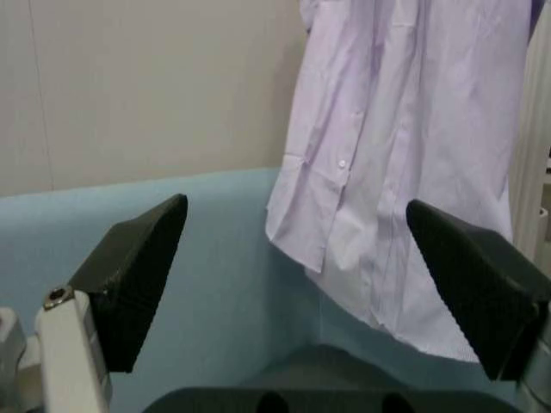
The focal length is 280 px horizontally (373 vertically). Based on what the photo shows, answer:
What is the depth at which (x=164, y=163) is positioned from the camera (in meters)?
0.657

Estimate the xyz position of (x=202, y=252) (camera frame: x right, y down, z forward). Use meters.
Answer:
(-0.152, 0.072, 0.609)

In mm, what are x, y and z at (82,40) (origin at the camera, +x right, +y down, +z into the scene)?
(-359, -239, 522)

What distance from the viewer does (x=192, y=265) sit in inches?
23.45

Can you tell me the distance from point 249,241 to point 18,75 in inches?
19.20

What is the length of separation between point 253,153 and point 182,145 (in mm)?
199

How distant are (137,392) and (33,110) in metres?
0.438

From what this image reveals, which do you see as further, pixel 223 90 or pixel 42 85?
pixel 223 90

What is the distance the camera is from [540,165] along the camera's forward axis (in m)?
0.816

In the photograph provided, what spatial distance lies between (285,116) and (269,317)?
440mm

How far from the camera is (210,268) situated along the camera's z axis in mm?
619

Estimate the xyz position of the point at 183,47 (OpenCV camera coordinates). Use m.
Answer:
(-0.206, -0.279, 0.644)

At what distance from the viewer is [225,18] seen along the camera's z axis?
69.4 cm

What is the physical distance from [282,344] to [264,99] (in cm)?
51.4

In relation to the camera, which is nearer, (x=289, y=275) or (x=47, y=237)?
(x=47, y=237)

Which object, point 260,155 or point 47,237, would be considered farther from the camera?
point 260,155

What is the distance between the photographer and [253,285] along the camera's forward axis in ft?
2.250

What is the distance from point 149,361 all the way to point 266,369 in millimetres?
304

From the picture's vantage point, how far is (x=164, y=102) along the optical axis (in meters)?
0.635

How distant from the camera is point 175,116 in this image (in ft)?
2.150

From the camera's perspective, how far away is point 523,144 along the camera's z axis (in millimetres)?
822
